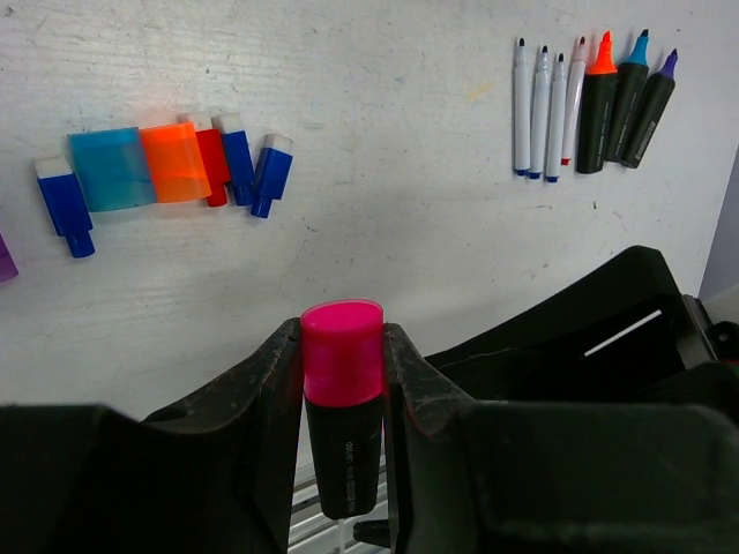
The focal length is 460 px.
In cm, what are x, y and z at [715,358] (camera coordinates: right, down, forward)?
(11.2, 2.4, 14.2)

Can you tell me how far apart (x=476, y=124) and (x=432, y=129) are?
0.037 metres

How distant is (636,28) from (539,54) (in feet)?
0.387

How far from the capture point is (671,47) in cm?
38.7

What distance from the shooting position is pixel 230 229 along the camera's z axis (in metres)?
0.223

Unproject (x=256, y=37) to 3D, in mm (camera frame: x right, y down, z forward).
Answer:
(-47, -111, 205)

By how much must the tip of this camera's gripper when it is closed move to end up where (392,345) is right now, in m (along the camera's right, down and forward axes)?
(0.013, 0.000, -0.031)

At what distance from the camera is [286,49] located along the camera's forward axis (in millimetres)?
214

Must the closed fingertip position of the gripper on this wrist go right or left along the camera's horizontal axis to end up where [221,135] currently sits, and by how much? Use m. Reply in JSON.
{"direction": "left", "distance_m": 0.056}

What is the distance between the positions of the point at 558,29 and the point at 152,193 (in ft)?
0.938

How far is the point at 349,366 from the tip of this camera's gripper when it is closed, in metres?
0.012

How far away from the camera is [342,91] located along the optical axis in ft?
0.771

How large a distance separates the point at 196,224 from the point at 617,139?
1.081 feet

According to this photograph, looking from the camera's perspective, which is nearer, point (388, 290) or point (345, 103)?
point (345, 103)

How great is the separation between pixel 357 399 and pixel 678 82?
1.466 feet

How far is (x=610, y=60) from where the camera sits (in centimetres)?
32.5

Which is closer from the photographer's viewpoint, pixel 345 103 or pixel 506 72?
pixel 345 103

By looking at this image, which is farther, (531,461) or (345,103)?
(345,103)

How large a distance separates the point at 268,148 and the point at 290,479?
0.502 feet

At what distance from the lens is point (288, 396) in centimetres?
10.5

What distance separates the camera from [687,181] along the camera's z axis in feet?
1.549

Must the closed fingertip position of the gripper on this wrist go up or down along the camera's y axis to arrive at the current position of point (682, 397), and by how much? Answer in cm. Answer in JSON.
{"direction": "down", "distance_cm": 1.9}

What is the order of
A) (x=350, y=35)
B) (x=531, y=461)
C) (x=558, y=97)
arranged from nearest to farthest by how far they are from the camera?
(x=531, y=461)
(x=350, y=35)
(x=558, y=97)

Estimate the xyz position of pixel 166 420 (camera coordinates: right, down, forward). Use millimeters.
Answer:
(-30, 22, 70)

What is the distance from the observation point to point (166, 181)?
0.187 metres

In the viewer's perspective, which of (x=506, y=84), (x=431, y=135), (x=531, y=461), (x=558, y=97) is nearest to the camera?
(x=531, y=461)

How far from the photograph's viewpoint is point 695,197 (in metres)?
0.493
